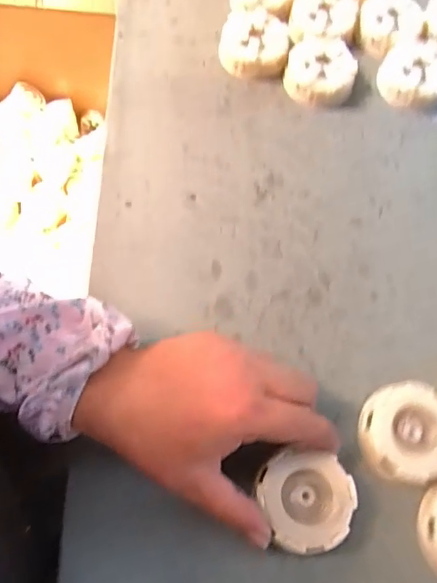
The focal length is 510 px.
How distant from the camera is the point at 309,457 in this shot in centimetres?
31.9

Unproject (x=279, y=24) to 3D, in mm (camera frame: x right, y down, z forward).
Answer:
(56, -245, 461)

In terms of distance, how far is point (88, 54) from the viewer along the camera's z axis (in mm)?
988

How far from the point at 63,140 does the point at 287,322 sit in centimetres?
81.9

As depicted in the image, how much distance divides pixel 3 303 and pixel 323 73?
0.337m

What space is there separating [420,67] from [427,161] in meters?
0.097

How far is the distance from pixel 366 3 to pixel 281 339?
35.2cm

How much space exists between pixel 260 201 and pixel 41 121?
81.3 centimetres

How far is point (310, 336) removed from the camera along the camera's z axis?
0.376m

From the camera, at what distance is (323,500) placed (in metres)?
0.309

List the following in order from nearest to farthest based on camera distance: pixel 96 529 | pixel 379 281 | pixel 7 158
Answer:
pixel 96 529, pixel 379 281, pixel 7 158

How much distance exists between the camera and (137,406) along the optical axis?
10.99 inches

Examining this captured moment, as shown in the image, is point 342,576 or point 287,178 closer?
point 342,576

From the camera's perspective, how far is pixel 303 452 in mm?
319

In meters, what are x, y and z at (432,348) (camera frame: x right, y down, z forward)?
(0.156, 0.042, 0.371)

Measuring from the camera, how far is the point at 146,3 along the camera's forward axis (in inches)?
19.73

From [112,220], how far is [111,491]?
0.198m

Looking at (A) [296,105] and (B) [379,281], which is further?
(A) [296,105]

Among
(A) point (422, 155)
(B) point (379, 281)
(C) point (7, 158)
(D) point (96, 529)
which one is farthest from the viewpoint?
(C) point (7, 158)

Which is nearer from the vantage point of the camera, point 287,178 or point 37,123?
point 287,178

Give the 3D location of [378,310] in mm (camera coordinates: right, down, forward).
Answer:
(122, 14, 386)

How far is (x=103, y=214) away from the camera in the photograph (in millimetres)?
398

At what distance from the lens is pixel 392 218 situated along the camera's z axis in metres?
0.416
